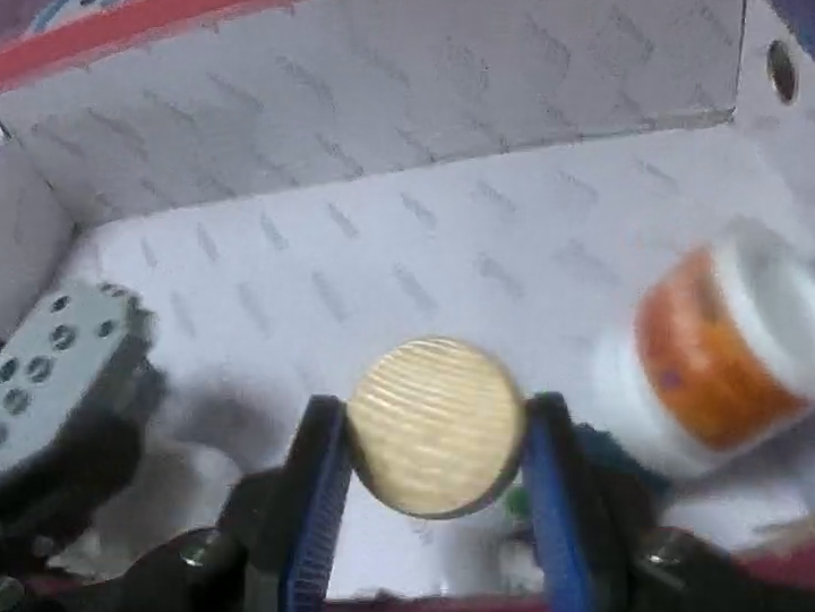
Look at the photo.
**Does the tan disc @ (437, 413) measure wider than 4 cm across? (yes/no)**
no

